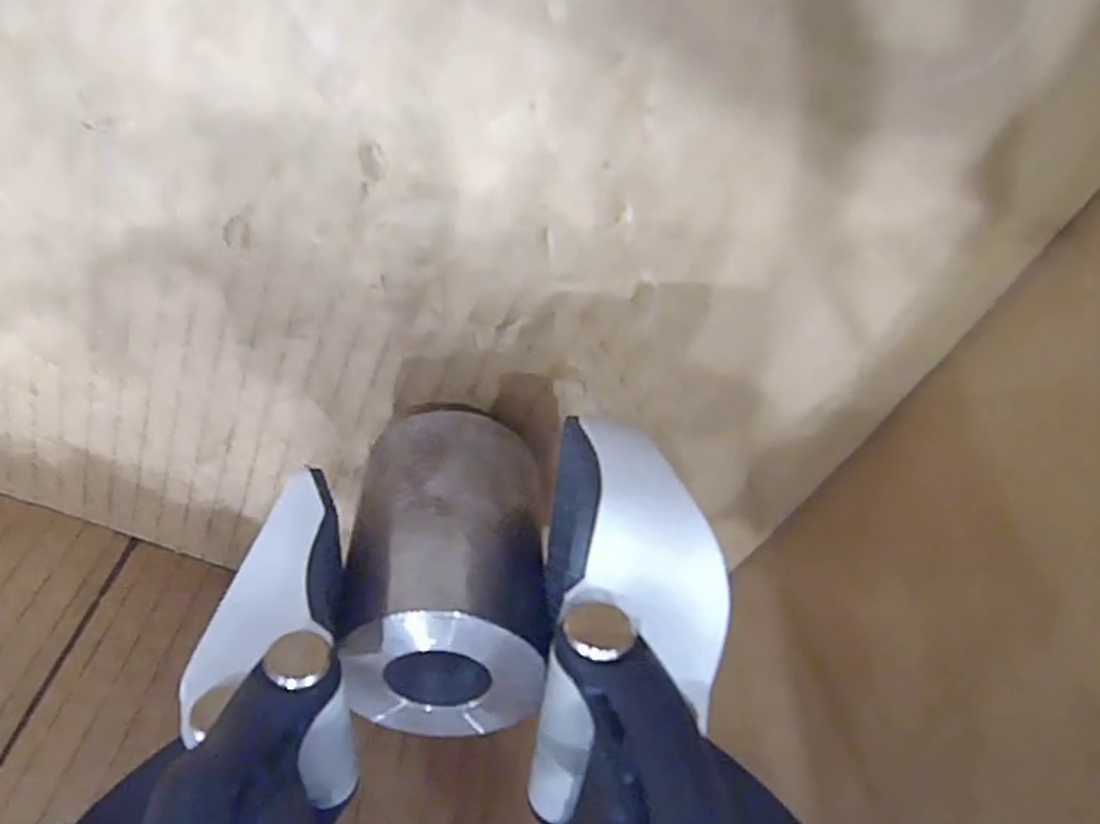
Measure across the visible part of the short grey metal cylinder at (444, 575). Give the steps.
Physical span ~ 6.1 cm
Endpoints: (444, 409), (444, 735)
Apparent span = 735 - 409 = 326 px
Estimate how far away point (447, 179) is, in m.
0.125
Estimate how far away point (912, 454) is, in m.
0.136
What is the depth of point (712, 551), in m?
0.098
